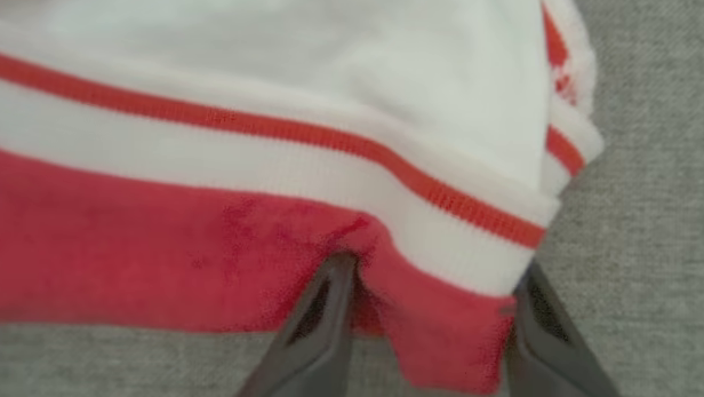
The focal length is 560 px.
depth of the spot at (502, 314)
3.4 inches
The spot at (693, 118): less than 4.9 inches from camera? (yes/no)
yes
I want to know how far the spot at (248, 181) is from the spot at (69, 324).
1.6 inches
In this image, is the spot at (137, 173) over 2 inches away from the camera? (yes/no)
yes
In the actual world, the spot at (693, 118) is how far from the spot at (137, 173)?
3.9 inches
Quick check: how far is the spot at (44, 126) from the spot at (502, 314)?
3.2 inches
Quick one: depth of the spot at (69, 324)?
3.9 inches
